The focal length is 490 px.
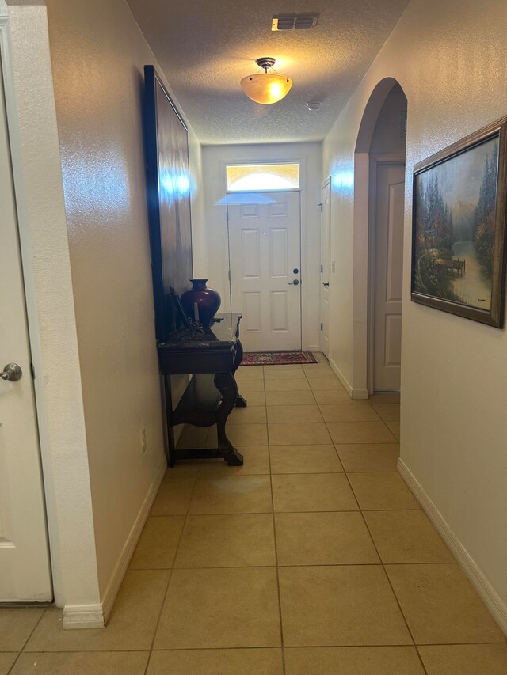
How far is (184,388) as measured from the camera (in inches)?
148

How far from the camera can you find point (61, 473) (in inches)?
65.4

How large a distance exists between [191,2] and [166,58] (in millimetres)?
754

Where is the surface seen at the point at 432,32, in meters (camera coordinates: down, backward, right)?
(-1.36, -2.17, 0.80)

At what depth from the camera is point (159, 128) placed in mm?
2752

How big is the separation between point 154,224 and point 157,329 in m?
0.60

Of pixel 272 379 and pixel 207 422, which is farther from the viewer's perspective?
pixel 272 379

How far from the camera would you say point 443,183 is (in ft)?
6.85

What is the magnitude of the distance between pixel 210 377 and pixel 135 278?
5.58 feet

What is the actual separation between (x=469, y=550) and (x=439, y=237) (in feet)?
4.29

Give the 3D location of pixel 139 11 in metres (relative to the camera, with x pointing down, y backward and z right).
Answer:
(-1.66, -2.47, -0.58)

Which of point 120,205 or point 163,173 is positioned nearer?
point 120,205

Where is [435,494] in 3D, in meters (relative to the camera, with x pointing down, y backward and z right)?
(0.74, -2.29, 0.86)

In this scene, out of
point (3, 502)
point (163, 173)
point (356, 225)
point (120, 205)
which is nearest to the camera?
point (3, 502)

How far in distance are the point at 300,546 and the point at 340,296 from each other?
297cm

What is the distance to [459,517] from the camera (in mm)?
2020

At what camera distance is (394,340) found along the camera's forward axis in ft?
14.3

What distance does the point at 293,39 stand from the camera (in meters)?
2.83

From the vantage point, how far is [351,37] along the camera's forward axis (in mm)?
2838

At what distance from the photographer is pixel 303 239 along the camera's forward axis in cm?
593

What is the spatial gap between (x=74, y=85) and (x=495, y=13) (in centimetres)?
142

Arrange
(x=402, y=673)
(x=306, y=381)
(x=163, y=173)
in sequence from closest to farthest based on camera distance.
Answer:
(x=402, y=673) < (x=163, y=173) < (x=306, y=381)

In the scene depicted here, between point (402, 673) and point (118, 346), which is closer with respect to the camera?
point (402, 673)
